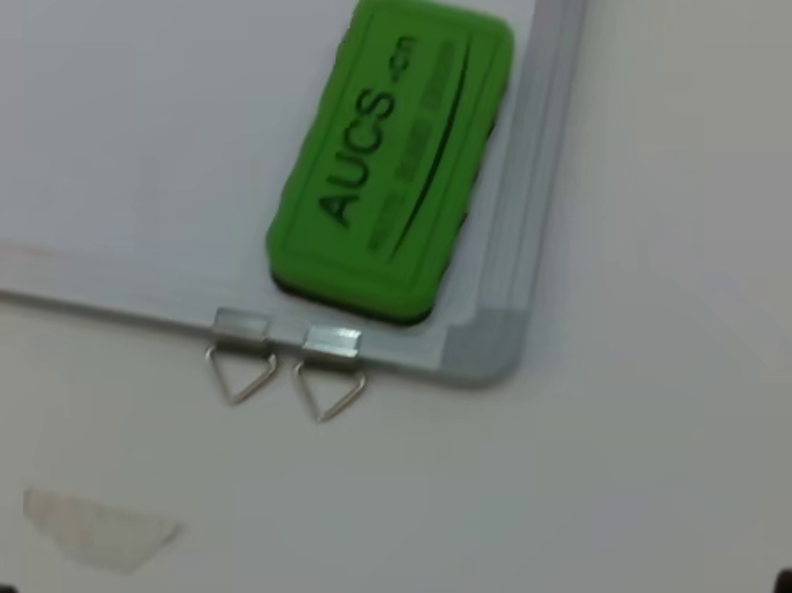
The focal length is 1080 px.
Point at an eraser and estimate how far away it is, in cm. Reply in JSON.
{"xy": [395, 158], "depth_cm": 36.4}
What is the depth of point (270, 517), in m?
0.352
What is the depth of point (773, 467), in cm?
35.6
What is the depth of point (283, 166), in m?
0.389
